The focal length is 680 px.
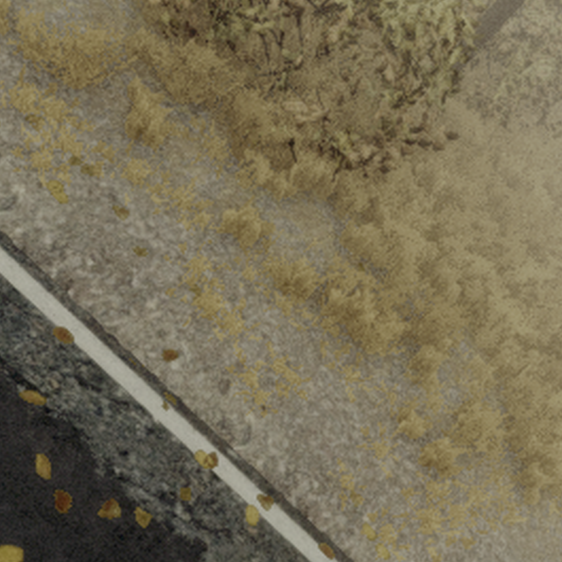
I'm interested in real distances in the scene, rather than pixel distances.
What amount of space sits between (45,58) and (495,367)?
5.20 metres

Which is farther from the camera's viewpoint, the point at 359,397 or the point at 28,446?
the point at 359,397

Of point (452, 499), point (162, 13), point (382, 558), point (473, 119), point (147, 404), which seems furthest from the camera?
point (473, 119)

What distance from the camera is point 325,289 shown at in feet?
21.3

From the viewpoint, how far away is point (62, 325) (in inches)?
189

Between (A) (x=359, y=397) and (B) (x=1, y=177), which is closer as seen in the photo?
(B) (x=1, y=177)

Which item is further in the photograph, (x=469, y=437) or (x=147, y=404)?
(x=469, y=437)

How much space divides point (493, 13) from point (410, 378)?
18.6 ft

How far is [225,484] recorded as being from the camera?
4.73 metres

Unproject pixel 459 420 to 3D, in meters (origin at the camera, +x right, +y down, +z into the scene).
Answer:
(1.73, 1.38, 6.36)

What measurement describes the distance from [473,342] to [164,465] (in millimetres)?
4381

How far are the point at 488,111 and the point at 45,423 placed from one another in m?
8.10

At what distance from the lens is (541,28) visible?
943 cm

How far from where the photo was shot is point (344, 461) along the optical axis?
5.62 metres

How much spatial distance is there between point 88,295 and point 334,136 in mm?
4206

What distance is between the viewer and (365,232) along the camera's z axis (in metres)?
7.11

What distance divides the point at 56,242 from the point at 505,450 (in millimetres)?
4777

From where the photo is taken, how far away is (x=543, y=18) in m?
9.66

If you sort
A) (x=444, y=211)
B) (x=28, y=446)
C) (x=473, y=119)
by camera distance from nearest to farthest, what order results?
1. (x=28, y=446)
2. (x=444, y=211)
3. (x=473, y=119)

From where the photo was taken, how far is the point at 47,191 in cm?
560

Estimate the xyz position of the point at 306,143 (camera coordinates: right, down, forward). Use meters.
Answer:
(0.30, -1.40, 7.51)

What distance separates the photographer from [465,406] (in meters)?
6.65

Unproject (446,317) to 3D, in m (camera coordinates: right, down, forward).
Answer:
(1.70, 0.41, 6.87)
